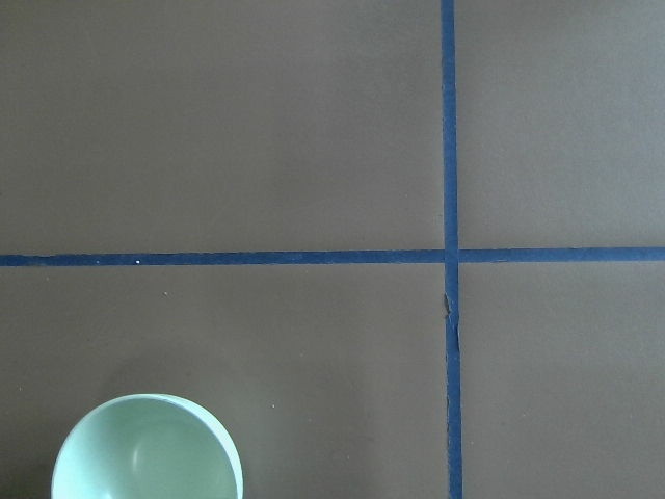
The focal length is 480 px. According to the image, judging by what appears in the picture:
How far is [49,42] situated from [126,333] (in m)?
0.259

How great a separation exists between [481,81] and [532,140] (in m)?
0.060

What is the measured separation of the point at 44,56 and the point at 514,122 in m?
0.396

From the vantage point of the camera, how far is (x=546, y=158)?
362 mm

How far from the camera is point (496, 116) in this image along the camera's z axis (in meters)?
0.368

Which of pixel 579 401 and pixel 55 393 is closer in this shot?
pixel 579 401

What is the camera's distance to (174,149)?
0.395 meters

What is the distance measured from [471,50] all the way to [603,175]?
13.7 cm

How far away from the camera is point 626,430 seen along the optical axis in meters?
0.346

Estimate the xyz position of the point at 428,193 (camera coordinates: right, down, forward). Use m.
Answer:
(0.073, -0.042, 0.370)

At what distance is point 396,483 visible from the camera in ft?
1.188

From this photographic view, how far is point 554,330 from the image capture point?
1.165ft

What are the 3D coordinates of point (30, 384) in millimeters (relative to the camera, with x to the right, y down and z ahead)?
(-252, 113, 399)

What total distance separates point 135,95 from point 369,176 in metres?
0.208

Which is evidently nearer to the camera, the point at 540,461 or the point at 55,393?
the point at 540,461

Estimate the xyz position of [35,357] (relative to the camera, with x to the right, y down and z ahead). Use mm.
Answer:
(-248, 91, 399)

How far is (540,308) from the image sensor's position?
35.7 cm

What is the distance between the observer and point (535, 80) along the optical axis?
36.6 cm

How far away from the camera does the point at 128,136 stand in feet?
1.312

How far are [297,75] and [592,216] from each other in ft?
0.825
